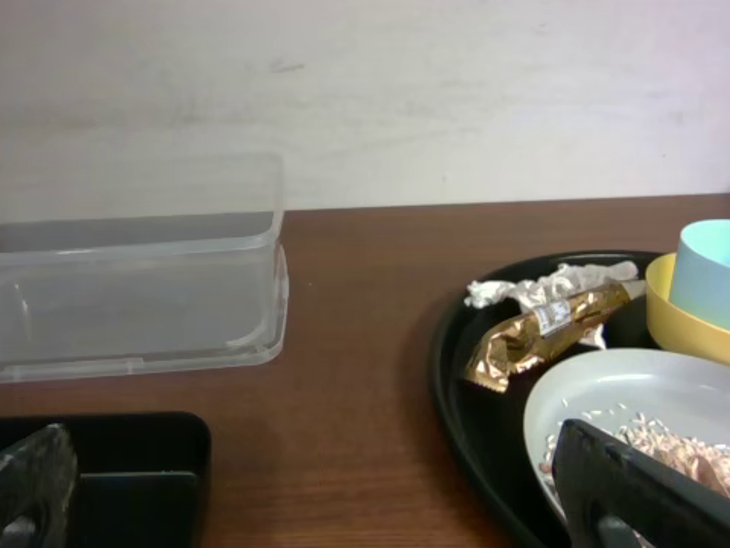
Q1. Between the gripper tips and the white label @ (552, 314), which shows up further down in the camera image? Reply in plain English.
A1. In the camera image, the gripper tips appear further down.

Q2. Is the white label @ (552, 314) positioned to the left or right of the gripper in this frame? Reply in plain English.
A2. Horizontally, the white label @ (552, 314) is offset from the gripper to the right.

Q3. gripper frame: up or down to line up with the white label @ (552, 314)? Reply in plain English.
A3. To aim directly at the white label @ (552, 314), the end effector must shift, in its own frame, down.

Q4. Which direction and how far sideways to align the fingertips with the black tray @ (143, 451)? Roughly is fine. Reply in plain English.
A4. The horizontal offset in the image from the tool tip to the black tray @ (143, 451) is 101 mm left.

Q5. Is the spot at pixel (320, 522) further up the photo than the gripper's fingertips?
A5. No.

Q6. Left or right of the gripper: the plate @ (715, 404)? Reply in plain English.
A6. The plate @ (715, 404) lies to the gripper's right.

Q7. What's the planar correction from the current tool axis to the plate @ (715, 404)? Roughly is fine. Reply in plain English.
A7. To center the plate @ (715, 404) on the tool axis, the gripper moves 248 mm right and 134 mm down.

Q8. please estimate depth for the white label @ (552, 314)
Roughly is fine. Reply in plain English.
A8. The picture puts the white label @ (552, 314) at a depth of 352 mm.

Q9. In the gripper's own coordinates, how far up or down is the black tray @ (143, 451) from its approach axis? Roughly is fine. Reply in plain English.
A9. To bring the jaws onto the black tray @ (143, 451) vertically in the wrist view, the gripper should travel 144 mm down.

